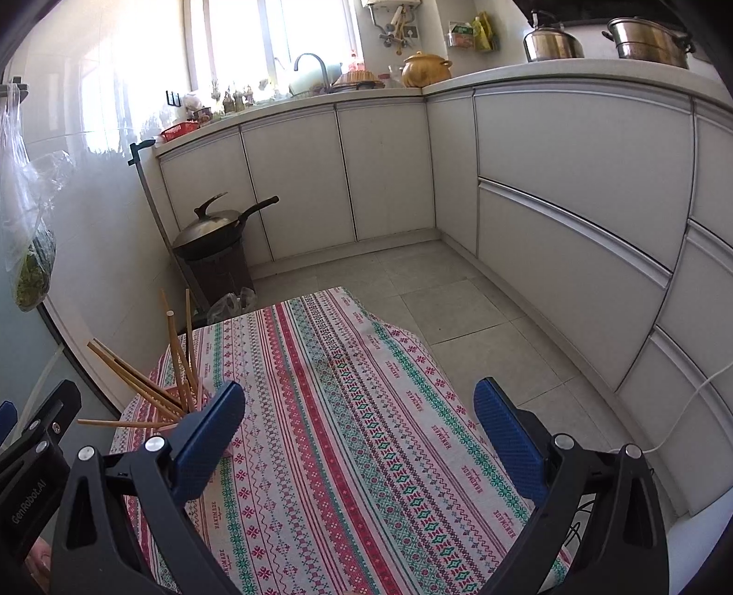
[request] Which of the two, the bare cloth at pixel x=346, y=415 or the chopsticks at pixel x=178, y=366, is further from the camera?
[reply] bare cloth
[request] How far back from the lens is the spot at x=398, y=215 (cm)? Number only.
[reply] 131
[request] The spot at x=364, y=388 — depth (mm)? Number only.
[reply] 412
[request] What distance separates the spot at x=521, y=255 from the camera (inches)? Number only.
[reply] 31
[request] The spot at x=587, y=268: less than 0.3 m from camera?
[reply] nope
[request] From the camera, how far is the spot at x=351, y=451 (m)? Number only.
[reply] 0.33
